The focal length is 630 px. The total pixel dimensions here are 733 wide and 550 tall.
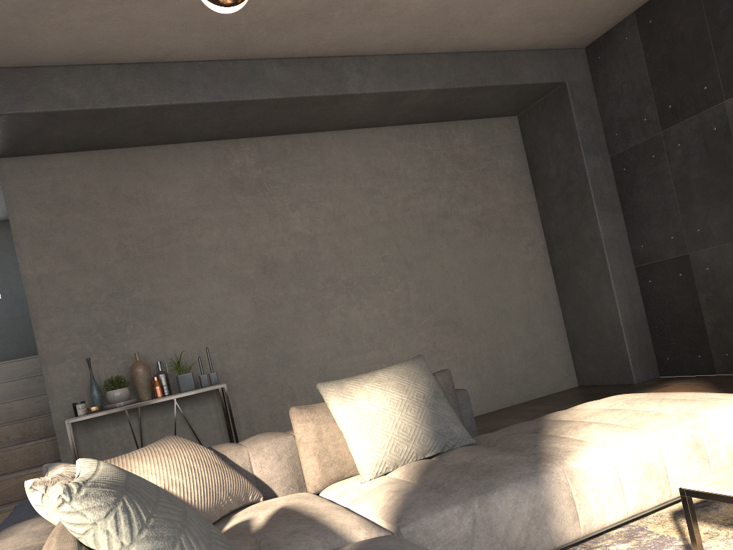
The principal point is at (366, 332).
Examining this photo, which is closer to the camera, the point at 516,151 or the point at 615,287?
the point at 615,287

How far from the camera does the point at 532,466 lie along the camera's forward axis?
218 cm

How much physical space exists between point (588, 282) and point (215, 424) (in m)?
3.56

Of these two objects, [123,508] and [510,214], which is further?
[510,214]

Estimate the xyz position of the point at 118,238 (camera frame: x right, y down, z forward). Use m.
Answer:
(-1.88, -0.71, 4.80)

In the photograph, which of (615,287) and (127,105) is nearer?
(127,105)

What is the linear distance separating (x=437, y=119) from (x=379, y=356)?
2.28 meters

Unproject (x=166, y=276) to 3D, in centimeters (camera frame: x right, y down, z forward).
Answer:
(-155, -44, 491)

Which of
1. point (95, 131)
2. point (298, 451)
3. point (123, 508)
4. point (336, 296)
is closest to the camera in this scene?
point (123, 508)

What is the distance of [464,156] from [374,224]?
3.94 ft

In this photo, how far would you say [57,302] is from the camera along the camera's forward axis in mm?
4604

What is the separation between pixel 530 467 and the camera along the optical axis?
7.15 ft

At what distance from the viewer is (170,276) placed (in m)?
4.91

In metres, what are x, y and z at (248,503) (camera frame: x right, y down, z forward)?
(-0.46, 0.66, 2.43)

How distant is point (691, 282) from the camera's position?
17.1 feet

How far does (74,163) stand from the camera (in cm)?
474

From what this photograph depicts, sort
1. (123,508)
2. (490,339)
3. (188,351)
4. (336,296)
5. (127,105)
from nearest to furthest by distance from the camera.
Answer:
(123,508), (127,105), (188,351), (336,296), (490,339)

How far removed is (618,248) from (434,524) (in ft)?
14.5

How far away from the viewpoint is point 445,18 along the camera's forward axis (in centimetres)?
460

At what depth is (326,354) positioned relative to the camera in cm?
533

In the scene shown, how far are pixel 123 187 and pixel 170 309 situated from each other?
995mm

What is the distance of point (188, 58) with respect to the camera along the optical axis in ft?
14.2

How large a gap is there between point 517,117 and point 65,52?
414 centimetres
